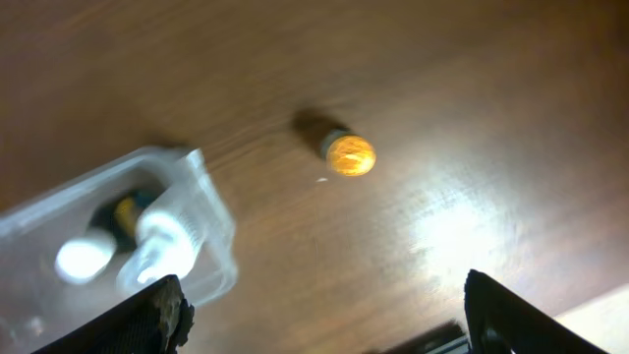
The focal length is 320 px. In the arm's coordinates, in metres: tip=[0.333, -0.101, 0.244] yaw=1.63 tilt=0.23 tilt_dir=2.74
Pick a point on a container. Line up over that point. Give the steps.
Container: pixel (49, 306)
Spot straight below the gripper: (288, 155)
Gap right in the picture ≈ -0.274 m
Gap up in the picture ≈ -0.170 m
Picture right, in the arm's axes = (cos(yaw), sin(yaw)) = (cos(1.63), sin(1.63)) = (-0.059, 0.998)
Picture up, in the arm's axes = (-sin(yaw), cos(yaw)) = (-0.998, -0.059)
Move = gap right * picture right + gap up * picture up = -0.274 * (-0.059, 0.998) + (-0.170) * (-0.998, -0.059) = (0.186, -0.263) m
New position = tip + move = (0.333, -0.101) + (0.186, -0.263) = (0.519, -0.364) m
Length of the move = sqrt(0.186^2 + (-0.263)^2) = 0.322 m
Lined up to begin with (within 0.02 m)? 0.322 >= 0.02, so no
